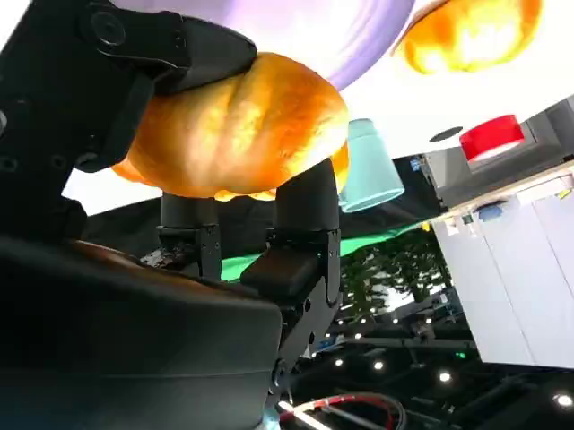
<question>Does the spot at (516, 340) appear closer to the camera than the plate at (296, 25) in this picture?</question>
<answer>No.</answer>
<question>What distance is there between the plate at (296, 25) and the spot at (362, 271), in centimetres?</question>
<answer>Approximately 405.1 cm.</answer>
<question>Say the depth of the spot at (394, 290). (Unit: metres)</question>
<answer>Approximately 4.130 m.</answer>
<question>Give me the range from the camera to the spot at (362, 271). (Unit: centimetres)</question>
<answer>Approximately 410.4 cm.</answer>
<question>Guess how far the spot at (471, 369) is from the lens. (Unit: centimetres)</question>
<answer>Approximately 411.4 cm.</answer>
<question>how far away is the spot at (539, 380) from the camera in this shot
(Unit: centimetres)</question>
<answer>Approximately 375.6 cm.</answer>
